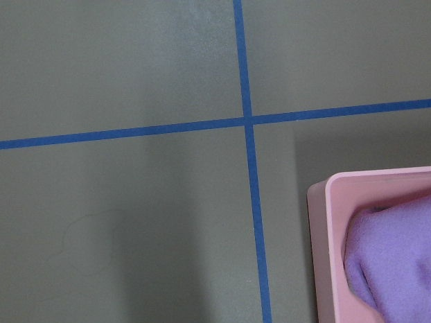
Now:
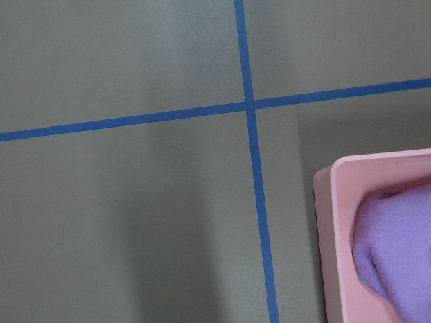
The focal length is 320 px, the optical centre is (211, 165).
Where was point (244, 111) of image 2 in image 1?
[242, 127]
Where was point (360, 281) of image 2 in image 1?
[351, 292]
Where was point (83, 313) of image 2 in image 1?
[80, 321]
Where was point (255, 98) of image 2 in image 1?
[253, 114]
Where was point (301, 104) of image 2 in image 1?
[297, 121]
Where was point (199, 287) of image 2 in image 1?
[196, 296]
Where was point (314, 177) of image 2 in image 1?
[309, 191]
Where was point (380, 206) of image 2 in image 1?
[370, 219]
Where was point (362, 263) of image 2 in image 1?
[353, 274]
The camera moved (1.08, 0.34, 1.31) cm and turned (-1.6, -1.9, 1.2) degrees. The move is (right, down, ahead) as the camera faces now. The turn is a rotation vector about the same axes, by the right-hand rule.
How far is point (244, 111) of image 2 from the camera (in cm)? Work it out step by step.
Match in image 1: (242, 127)
Lens distortion: small
Corrected for the turn = (242, 127) rotated by (1.6, 1.9, -1.2) degrees = (252, 117)
Disparity in x = 252 - 244 = 8 px, too small to triangulate
Depth: about 35.7 cm
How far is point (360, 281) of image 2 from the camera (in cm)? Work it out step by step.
Match in image 1: (351, 292)
Lens distortion: small
Corrected for the turn = (351, 292) rotated by (1.6, 1.9, -1.2) degrees = (365, 281)
Disparity in x = 365 - 360 = 5 px, too small to triangulate
Depth: about 33.8 cm
